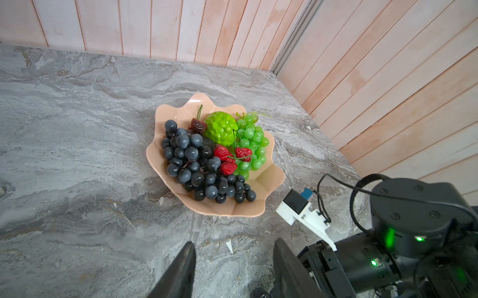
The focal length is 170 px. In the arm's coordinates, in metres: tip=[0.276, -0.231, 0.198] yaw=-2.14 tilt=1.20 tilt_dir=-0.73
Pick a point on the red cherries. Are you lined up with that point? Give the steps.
Red cherries: at (227, 159)
Where the gripper would land if lowered straight down: (180, 283)
Error right in the picture ≈ 0.038 m
Error up in the picture ≈ 0.155 m
Picture right, in the arm's axes = (cos(yaw), sin(yaw)) = (cos(-2.14), sin(-2.14)) = (-0.539, -0.842)
Picture up, in the arm's axes = (-sin(yaw), cos(yaw)) = (0.842, -0.539)
Move = error right * picture right + error up * picture up = 0.038 * (-0.539, -0.842) + 0.155 * (0.842, -0.539) = (0.110, -0.116) m
New position = tip + move = (0.276, -0.231) + (0.110, -0.116) = (0.386, -0.347) m
Distance to move = sqrt(0.110^2 + (-0.116)^2) = 0.160 m
Lined up (within 0.02 m)? 0.160 >= 0.02, so no
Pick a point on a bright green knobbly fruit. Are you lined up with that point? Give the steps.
Bright green knobbly fruit: at (221, 127)
Where the gripper would land if lowered straight down: (180, 283)
Error right in the picture ≈ 0.020 m
Error up in the picture ≈ 0.213 m
Picture right, in the arm's axes = (cos(yaw), sin(yaw)) = (cos(-2.14), sin(-2.14)) = (-0.539, -0.842)
Picture up, in the arm's axes = (-sin(yaw), cos(yaw)) = (0.842, -0.539)
Move = error right * picture right + error up * picture up = 0.020 * (-0.539, -0.842) + 0.213 * (0.842, -0.539) = (0.169, -0.132) m
New position = tip + move = (0.276, -0.231) + (0.169, -0.132) = (0.445, -0.363) m
Distance to move = sqrt(0.169^2 + (-0.132)^2) = 0.214 m
Lined up (within 0.02 m)? 0.214 >= 0.02, so no
